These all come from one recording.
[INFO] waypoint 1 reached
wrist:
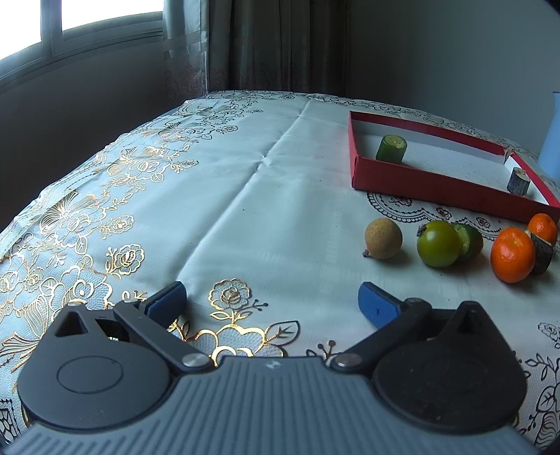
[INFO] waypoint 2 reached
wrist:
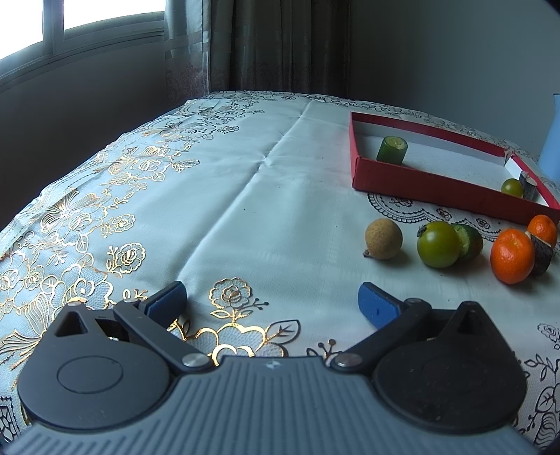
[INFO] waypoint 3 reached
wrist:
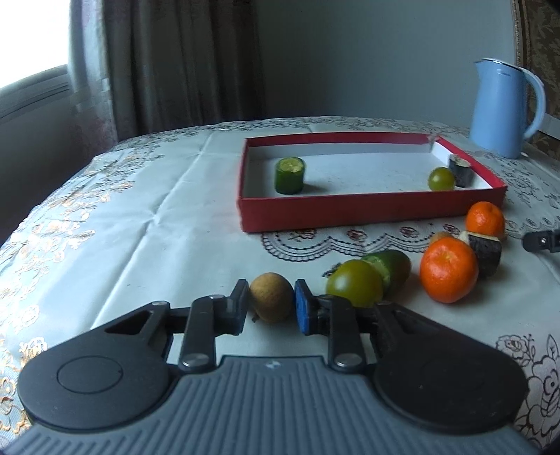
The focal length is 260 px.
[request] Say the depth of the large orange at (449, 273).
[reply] 13.5cm
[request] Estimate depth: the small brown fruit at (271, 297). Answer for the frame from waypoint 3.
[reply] 13.4cm
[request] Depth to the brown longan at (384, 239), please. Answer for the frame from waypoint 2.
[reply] 16.5cm
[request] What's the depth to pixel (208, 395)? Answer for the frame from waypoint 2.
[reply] 4.7cm
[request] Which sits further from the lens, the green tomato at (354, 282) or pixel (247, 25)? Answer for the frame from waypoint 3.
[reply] Pixel (247, 25)
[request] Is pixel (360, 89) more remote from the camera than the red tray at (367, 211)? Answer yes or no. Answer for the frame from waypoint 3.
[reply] Yes
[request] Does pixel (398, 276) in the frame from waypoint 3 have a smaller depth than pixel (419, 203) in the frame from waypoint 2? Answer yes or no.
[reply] Yes
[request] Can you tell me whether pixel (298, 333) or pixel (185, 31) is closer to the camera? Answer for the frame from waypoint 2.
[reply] Pixel (298, 333)
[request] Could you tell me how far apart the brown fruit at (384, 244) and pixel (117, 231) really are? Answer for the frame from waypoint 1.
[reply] 20.9cm
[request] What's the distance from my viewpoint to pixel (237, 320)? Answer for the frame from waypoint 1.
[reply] 13.7cm
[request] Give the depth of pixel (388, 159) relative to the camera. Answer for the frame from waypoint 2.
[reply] 27.8cm
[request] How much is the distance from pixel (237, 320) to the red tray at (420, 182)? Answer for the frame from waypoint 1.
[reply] 20.3cm
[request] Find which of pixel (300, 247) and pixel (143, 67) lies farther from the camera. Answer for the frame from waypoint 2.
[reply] Pixel (143, 67)
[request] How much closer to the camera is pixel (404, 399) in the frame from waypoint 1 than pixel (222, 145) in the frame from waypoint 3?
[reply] 40.1cm
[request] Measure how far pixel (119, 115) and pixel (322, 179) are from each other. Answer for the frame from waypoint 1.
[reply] 71.5cm
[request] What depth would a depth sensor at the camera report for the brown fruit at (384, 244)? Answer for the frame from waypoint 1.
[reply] 16.4cm
